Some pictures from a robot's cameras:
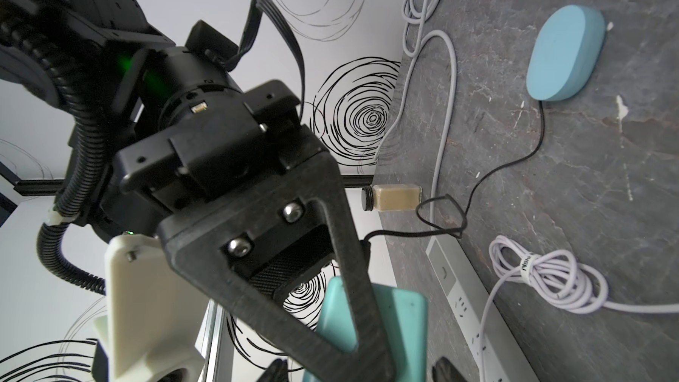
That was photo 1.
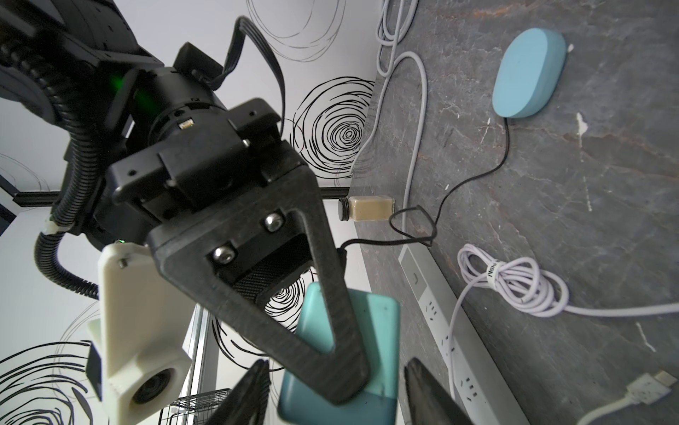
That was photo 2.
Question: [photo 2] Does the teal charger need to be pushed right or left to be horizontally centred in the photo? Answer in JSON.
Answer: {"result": "left"}

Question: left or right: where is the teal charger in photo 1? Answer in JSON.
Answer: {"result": "right"}

